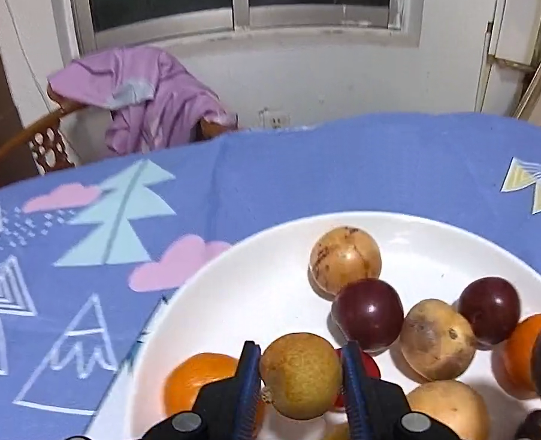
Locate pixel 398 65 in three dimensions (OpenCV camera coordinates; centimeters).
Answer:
(42.7, -54.2, 113.9)

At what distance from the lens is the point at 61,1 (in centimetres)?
89.7

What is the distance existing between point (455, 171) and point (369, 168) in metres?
0.092

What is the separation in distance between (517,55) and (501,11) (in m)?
0.193

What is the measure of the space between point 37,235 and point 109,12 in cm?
110.7

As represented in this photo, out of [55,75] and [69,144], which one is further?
[69,144]

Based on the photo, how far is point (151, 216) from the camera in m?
0.302

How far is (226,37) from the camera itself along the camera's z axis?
108.9cm

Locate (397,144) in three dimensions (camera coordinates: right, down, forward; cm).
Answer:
(13.5, -8.4, 37.6)

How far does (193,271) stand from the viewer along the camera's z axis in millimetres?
252

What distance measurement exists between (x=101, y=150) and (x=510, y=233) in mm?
1203

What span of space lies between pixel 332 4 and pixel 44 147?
3.288 feet

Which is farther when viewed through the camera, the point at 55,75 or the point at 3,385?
the point at 55,75

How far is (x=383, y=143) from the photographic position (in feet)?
1.245

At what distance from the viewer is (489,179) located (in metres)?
0.331

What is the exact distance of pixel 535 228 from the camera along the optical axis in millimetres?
270

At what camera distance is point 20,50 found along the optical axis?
2.985ft

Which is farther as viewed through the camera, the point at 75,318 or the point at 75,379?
the point at 75,318

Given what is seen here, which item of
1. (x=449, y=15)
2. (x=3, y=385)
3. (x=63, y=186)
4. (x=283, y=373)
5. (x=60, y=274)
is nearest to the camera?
(x=283, y=373)

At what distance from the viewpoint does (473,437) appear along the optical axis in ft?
0.399

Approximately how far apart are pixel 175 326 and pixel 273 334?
2.23 inches

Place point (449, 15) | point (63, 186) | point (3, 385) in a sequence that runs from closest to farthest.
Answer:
point (3, 385) < point (63, 186) < point (449, 15)

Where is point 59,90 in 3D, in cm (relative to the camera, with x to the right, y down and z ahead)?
(-54.0, -34.0, 78.9)
